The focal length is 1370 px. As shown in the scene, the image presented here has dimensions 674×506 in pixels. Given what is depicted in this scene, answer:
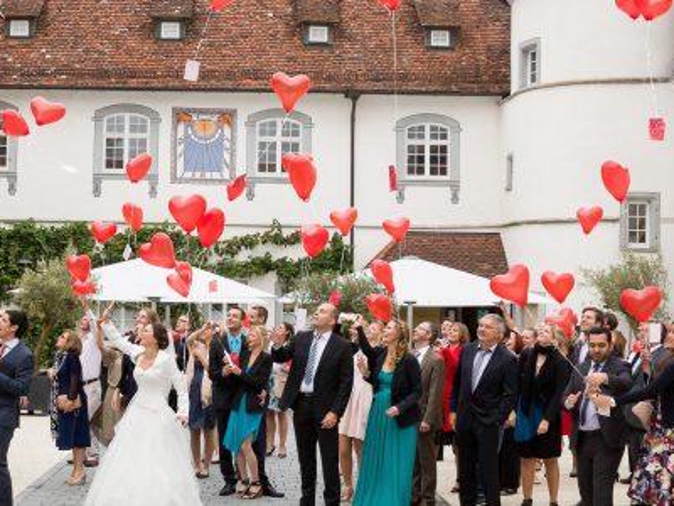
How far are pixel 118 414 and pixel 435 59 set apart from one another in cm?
2032

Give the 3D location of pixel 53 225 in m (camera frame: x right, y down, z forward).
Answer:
(-6.92, -0.68, 33.28)

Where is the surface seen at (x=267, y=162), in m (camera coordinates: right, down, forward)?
(-1.73, -2.22, 33.82)

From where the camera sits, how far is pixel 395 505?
12505 mm

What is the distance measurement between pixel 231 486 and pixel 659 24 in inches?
752

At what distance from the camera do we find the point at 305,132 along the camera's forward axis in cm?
3355

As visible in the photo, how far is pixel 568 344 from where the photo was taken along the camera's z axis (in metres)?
15.5

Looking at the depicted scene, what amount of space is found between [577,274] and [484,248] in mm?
3438

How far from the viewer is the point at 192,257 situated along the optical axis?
33032mm

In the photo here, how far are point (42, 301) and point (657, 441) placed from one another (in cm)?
2028

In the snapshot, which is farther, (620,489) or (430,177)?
(430,177)

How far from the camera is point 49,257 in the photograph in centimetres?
3296

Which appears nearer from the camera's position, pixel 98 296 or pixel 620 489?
pixel 620 489

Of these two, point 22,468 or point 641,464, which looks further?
point 22,468

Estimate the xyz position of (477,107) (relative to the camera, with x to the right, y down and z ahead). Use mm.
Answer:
(3467, -3594, 33887)

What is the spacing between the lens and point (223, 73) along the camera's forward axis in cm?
3323

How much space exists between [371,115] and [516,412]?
20572 millimetres

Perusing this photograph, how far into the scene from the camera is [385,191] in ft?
111

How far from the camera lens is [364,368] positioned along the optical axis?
42.7ft

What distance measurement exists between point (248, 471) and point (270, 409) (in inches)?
125

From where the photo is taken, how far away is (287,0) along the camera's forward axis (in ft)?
115

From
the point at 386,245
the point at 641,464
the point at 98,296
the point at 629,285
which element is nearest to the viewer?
the point at 641,464

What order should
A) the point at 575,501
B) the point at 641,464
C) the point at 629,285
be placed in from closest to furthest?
the point at 641,464
the point at 575,501
the point at 629,285
